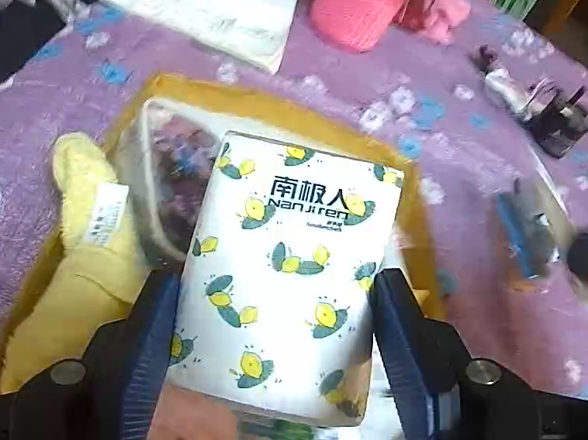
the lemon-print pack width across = 0.044 m.
